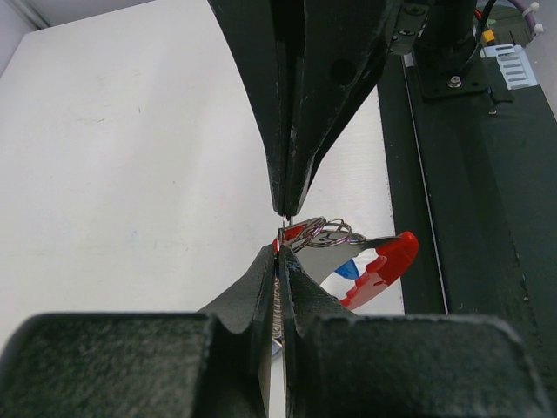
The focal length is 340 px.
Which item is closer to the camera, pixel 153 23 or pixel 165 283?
pixel 165 283

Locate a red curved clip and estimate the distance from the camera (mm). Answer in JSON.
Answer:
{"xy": [384, 264], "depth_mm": 200}

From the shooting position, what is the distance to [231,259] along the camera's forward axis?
364 millimetres

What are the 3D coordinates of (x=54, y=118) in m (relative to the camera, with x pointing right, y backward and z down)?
(-0.370, -0.553, -0.157)

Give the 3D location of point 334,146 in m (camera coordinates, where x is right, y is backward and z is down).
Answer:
(0.063, -0.396, -0.078)

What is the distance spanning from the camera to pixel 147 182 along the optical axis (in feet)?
1.449

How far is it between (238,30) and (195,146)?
14.43 inches

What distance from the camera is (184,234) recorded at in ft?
1.287

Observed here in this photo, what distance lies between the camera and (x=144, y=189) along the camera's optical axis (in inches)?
17.23

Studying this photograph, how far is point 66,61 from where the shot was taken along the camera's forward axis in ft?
2.039

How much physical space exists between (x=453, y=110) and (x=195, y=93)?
34.4 cm

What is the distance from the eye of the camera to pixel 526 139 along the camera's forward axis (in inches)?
13.38

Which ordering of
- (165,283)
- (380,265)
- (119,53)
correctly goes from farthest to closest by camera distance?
1. (119,53)
2. (165,283)
3. (380,265)

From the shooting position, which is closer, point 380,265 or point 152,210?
point 380,265

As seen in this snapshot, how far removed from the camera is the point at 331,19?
3.43 inches

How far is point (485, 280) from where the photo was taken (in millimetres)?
294

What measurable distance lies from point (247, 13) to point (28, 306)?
451 mm

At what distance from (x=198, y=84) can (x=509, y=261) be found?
1.468 feet

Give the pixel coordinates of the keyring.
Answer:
(327, 232)
